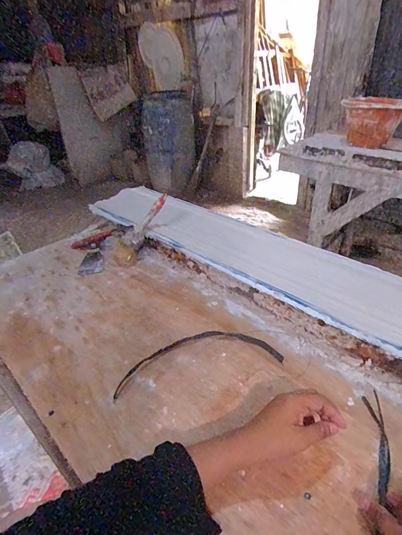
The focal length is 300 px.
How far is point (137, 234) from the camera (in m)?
0.76
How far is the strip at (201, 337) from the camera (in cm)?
51.4
